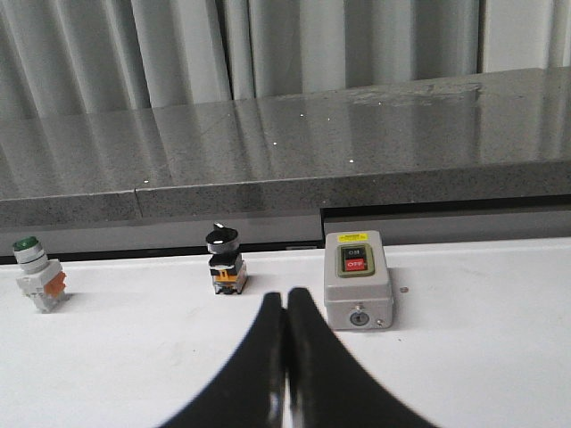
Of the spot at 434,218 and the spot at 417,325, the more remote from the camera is the spot at 434,218.
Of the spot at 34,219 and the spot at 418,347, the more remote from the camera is the spot at 34,219.
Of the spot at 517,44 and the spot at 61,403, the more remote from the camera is the spot at 517,44.
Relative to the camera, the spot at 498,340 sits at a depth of 35 centimeters.
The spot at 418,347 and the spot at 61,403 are 29 centimeters apart.
